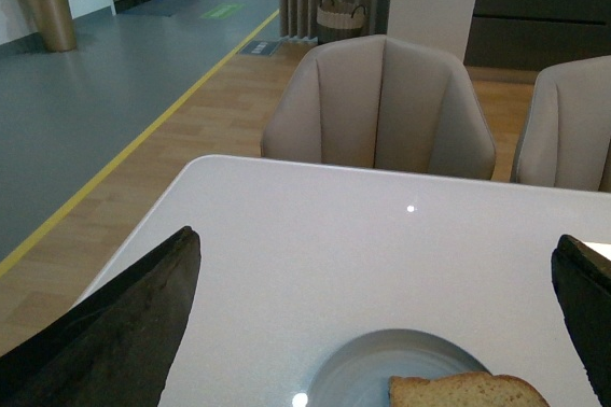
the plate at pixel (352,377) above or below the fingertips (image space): below
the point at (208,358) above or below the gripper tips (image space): below
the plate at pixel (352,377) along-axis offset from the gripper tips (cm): 18.6
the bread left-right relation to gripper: right
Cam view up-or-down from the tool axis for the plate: down
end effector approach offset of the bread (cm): 15.3
